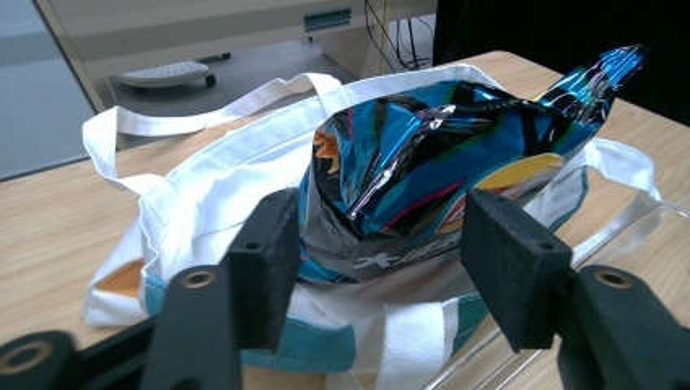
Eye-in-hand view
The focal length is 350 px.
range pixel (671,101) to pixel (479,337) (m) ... 1.219
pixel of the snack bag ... (423,153)
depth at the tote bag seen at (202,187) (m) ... 0.275
